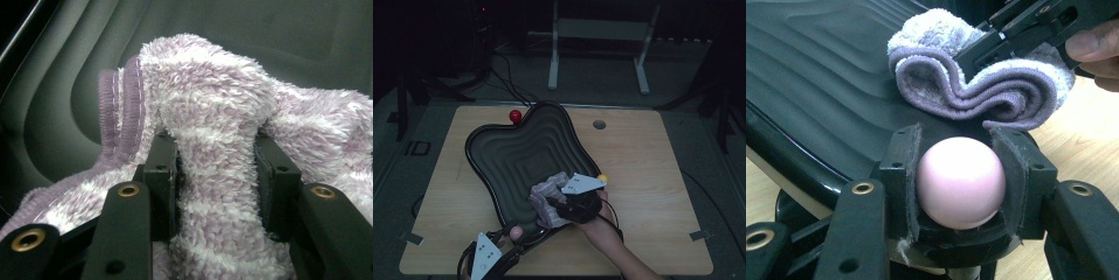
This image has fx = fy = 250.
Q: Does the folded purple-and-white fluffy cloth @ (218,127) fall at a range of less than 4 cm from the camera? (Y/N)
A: N
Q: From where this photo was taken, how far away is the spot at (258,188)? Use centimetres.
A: 9.2
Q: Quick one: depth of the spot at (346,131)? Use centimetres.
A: 10.3
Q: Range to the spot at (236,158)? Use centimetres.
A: 9.3
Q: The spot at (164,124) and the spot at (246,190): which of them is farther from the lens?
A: spot at (164,124)
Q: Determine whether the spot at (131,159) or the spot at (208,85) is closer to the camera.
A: spot at (208,85)
